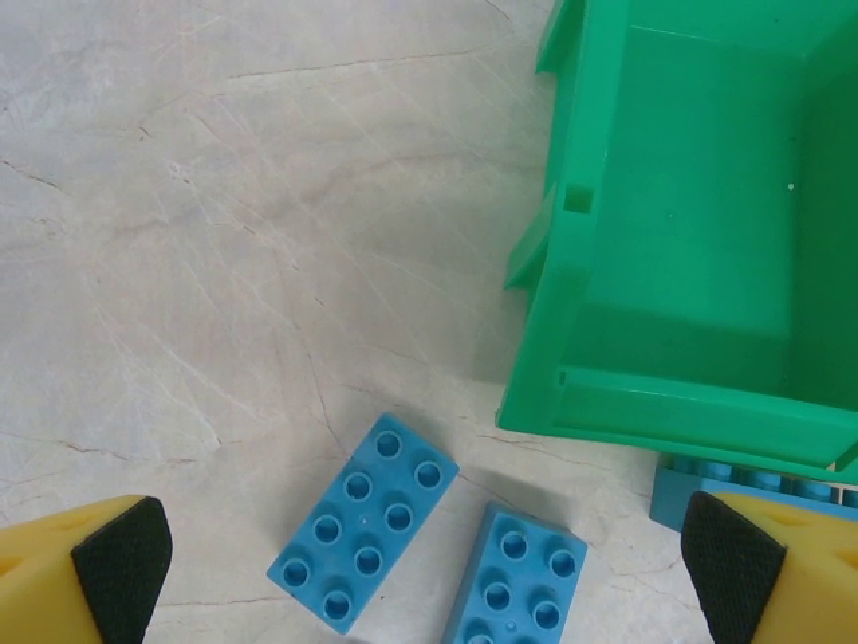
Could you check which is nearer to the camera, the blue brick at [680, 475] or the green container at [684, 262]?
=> That's the blue brick.
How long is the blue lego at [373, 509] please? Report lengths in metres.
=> It's 0.063 m long.
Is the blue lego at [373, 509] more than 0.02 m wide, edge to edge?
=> Yes
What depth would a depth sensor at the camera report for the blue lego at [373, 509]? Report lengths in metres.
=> Somewhere near 0.168 m.
